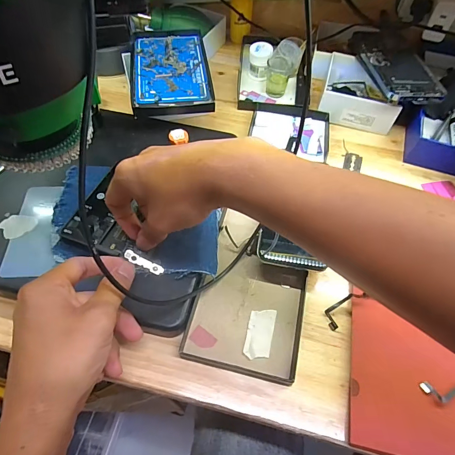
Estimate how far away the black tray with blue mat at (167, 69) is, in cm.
43.9
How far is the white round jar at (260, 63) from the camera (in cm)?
50.0
